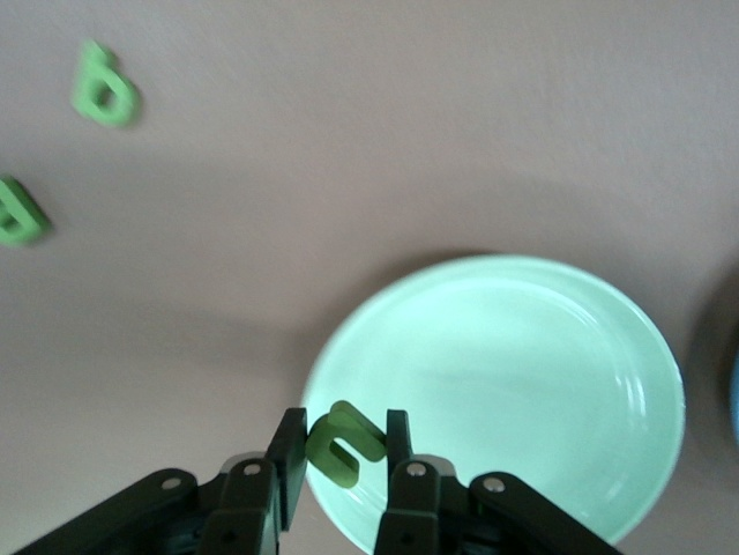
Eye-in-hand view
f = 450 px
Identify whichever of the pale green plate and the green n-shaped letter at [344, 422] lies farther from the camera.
pale green plate
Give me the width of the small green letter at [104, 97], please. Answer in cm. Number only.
2.6
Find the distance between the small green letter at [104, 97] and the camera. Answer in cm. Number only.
21.3
